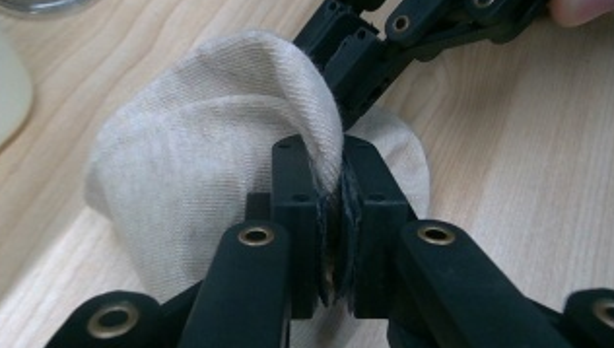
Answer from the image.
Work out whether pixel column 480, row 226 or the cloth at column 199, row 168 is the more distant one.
My answer is pixel column 480, row 226.
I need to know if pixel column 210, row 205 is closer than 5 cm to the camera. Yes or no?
No.
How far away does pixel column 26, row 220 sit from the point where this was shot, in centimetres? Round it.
The camera is 14 cm from pixel column 26, row 220.
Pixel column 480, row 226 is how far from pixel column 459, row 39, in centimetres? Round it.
It comes to 6 cm.
